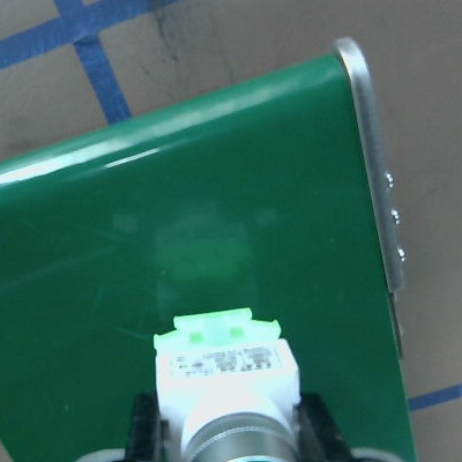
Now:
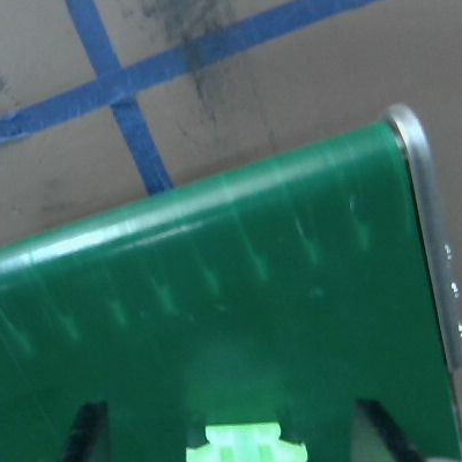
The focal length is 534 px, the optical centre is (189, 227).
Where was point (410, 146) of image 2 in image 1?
[353, 74]
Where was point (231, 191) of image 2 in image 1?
[186, 117]
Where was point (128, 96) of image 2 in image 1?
[91, 34]
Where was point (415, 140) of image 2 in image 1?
[357, 69]
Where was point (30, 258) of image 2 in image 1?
out of view
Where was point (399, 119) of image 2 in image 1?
[343, 50]
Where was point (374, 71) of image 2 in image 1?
[330, 12]
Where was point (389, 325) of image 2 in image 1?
[334, 247]
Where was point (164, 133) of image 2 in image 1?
[127, 72]
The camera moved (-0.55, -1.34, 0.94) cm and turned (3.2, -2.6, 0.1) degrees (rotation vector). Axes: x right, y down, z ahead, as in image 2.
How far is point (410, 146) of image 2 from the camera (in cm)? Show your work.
Same point in image 1: (353, 74)
Lens distortion: small
Without the rotation = (353, 74) rotated by (-3.2, 2.6, -0.1) degrees = (377, 103)
Parallax in y = 103 - 146 = -43 px
Pixels from centre = 103 - 227 = -124 px
Depth = (focal length · move down - pixels from centre · move ahead) / parallax = (534 · (-1.34) - (-124) · 0.94) / (-43) = (-715.56 - (-116.56)) / (-43) = -599 / (-43) = 13.9 cm
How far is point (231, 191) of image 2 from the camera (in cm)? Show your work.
Same point in image 1: (186, 117)
Lens distortion: small
Without the rotation = (186, 117) rotated by (-3.2, 2.6, -0.1) degrees = (210, 148)
Parallax in y = 148 - 191 = -43 px
Pixels from centre = 148 - 227 = -79 px
Depth = (focal length · move down - pixels from centre · move ahead) / parallax = (534 · (-1.34) - (-79) · 0.94) / (-43) = (-715.56 - (-74.26)) / (-43) = -641.3 / (-43) = 14.9 cm
